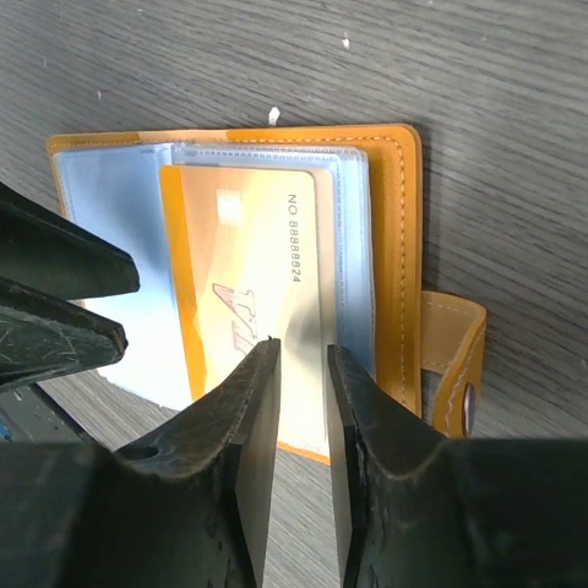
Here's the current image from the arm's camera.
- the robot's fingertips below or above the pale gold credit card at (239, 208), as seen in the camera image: below
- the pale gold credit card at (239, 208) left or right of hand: left
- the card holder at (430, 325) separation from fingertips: 4cm
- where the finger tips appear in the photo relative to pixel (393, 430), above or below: above
